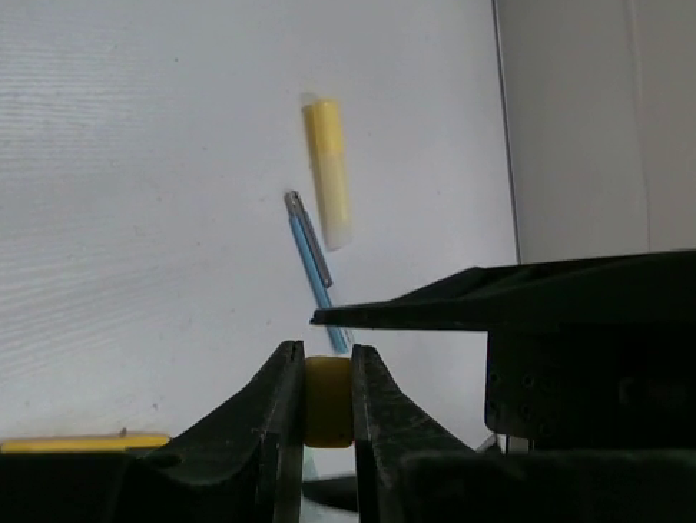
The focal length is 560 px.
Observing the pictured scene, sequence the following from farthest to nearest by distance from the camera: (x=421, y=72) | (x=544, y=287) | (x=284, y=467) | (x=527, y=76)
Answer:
(x=527, y=76) → (x=421, y=72) → (x=544, y=287) → (x=284, y=467)

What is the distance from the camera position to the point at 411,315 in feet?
0.497

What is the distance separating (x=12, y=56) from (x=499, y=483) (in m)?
0.336

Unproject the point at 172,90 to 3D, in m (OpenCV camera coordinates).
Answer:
(-0.111, -0.108, 0.362)

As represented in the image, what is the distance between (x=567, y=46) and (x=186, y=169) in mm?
591

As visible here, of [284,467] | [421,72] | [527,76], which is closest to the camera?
[284,467]

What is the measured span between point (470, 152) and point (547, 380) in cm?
51.3

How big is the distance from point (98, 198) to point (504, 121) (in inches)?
22.37

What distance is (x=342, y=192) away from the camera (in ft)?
1.549

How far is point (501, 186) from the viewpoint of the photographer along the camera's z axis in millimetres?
730

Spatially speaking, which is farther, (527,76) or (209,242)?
(527,76)

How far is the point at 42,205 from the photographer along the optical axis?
29.9 centimetres

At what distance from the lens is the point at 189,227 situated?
36.8 cm

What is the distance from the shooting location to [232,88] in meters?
0.399

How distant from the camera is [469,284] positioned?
7.73 inches

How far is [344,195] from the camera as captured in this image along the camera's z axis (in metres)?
0.475

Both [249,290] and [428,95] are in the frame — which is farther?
[428,95]

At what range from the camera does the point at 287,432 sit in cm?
9.8

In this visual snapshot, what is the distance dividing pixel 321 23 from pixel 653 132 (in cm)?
46.8

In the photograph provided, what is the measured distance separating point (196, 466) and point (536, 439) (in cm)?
14.9

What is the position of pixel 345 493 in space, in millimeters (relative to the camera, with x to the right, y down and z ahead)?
(-1, 66, 156)

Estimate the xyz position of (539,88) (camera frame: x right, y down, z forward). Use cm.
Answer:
(26.3, -23.7, 77.8)

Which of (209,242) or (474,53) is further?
(474,53)
